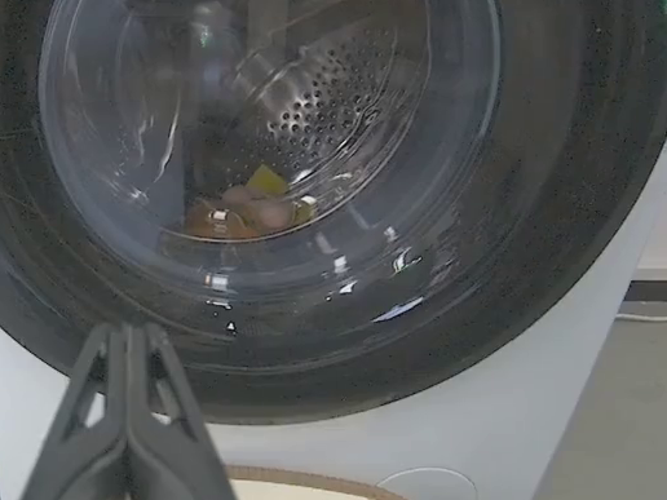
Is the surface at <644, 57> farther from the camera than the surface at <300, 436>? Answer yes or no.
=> no
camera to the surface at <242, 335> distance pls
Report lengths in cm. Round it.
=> 49
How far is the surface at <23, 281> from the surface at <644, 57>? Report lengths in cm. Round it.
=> 42
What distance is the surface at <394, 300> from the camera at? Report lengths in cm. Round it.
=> 50
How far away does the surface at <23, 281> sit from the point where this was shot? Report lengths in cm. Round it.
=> 43
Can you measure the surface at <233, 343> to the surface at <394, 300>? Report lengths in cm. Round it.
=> 12
